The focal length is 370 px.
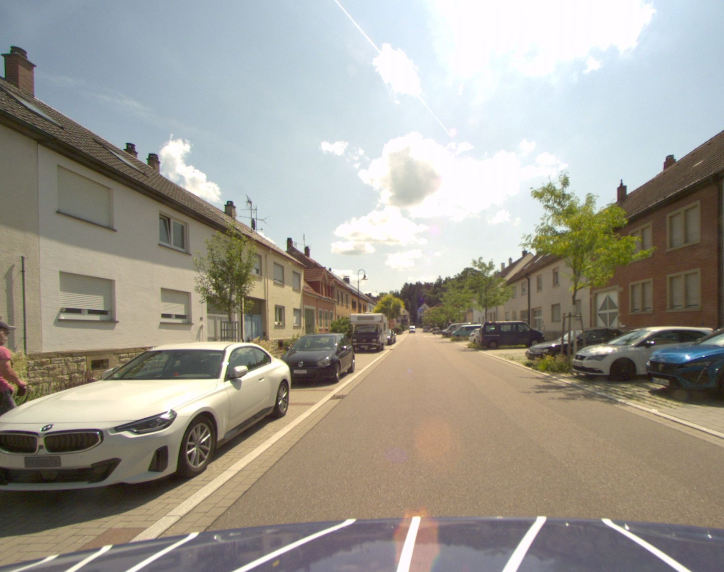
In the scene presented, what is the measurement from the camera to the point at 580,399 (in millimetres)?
7544

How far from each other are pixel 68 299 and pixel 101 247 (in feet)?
6.36

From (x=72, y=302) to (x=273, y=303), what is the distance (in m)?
13.5

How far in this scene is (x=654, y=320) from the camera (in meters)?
16.7

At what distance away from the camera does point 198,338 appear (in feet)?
56.5

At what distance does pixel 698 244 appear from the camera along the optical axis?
46.3 ft

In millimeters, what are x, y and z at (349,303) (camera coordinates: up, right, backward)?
(-2481, -1133, -49703)

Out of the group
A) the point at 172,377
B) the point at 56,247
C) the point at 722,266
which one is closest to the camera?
the point at 172,377

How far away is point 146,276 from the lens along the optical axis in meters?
14.6

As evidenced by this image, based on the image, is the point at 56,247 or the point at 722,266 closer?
the point at 56,247

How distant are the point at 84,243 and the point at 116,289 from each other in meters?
1.63

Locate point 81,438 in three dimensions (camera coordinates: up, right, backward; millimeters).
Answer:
(-1388, -2464, -3589)

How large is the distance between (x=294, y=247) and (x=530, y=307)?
26.6 m

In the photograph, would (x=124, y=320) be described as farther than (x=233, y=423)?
Yes

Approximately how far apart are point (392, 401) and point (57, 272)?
9781 mm

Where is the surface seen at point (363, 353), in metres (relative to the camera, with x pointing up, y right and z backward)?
(-4.64, 0.31, -25.08)

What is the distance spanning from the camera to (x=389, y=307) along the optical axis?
162 feet

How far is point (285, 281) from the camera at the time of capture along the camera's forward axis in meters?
27.6

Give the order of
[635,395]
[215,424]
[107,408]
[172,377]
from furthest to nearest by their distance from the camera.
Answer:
[635,395], [172,377], [215,424], [107,408]

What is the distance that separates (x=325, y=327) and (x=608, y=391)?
30.7 meters

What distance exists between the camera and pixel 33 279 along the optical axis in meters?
10.9

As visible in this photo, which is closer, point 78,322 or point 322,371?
point 322,371

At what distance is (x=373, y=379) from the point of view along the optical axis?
12451 mm
